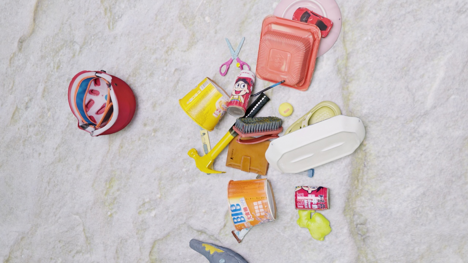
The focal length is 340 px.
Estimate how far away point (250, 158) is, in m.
0.993
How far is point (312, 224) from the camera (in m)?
0.950
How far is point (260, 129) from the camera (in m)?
0.911
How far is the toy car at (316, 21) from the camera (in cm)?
86.2
